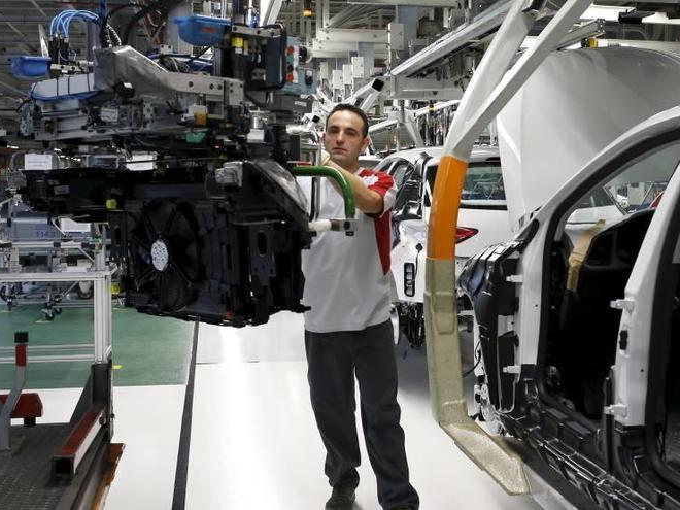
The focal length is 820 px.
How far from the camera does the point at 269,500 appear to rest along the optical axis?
400 centimetres

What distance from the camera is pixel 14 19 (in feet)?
43.3

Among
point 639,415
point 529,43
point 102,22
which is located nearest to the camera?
point 639,415

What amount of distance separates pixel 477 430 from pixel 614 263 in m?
0.94

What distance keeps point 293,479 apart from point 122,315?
623 cm

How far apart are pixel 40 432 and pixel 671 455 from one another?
291 centimetres

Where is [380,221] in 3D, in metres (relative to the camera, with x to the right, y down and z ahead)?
(0.18, -0.15, 3.58)

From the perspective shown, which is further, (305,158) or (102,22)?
(305,158)

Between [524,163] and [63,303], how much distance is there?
703cm

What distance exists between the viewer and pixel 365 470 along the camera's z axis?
173 inches

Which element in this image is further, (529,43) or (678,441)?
(529,43)

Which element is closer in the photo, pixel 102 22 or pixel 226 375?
pixel 102 22

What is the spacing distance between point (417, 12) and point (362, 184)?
5.82m

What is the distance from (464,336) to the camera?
781 cm

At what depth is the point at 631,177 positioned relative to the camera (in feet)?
17.5

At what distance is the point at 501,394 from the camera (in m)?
3.48

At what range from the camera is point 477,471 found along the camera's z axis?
430cm

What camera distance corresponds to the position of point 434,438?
4914 mm

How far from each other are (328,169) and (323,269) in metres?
0.96

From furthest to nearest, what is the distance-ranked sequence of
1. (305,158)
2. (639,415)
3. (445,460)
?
(305,158), (445,460), (639,415)

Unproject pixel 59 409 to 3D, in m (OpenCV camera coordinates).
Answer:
(-1.92, 1.06, 5.73)

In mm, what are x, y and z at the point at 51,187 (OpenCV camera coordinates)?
(-1077, -254, 3124)

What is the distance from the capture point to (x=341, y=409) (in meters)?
3.73
